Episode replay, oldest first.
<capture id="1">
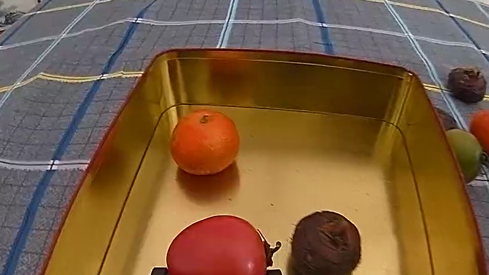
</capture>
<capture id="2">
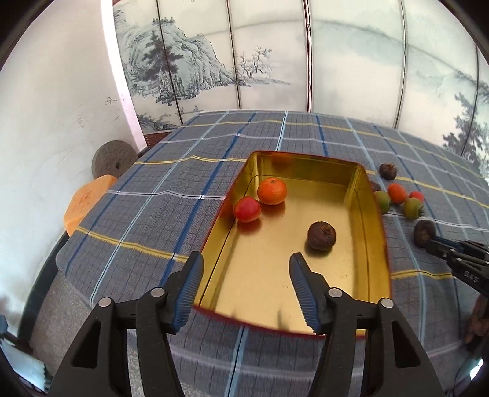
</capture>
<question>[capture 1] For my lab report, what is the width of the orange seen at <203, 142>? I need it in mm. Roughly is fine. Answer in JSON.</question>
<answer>{"estimate_mm": 40}</answer>
